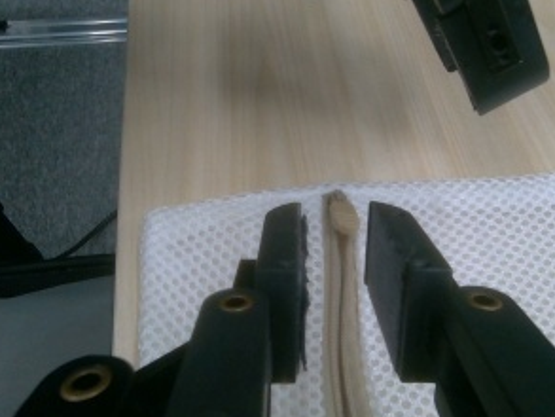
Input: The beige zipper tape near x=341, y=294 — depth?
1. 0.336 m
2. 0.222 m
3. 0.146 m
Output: 3
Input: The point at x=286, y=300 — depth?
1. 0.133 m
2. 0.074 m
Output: 2
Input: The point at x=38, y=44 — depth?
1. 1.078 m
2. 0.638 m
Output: 1
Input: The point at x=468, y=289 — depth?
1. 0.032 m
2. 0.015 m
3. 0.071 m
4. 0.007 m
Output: 3
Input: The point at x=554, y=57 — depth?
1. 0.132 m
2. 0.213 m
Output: 2
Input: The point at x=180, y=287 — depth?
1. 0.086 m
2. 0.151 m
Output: 2
